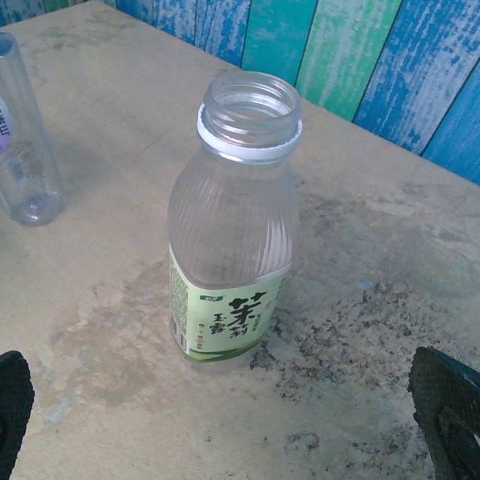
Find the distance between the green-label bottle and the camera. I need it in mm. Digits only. 166
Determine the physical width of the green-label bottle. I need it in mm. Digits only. 61
